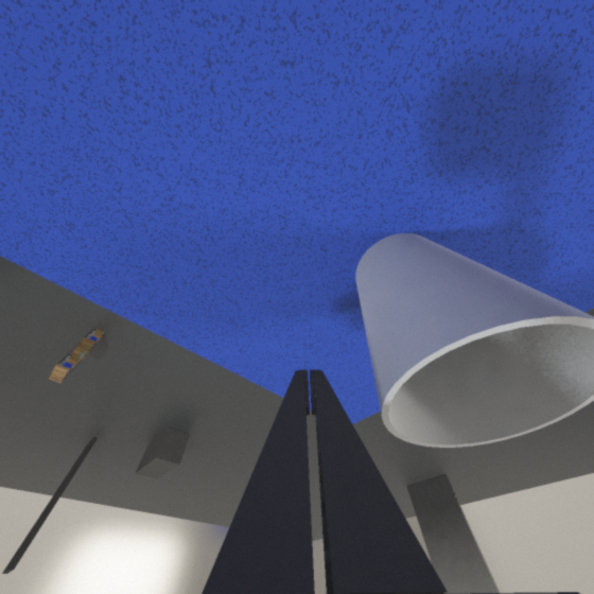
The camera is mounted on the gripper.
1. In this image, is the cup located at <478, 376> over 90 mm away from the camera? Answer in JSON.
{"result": true}
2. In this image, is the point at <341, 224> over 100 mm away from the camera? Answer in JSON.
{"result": true}
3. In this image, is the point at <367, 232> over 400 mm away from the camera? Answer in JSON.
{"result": false}
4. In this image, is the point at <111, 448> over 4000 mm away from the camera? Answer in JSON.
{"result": false}
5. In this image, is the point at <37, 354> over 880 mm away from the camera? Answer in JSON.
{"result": true}
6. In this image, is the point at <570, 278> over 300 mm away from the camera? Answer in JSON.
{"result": false}
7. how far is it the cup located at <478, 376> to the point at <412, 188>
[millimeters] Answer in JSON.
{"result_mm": 118}
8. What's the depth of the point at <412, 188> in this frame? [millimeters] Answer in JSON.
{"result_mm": 145}
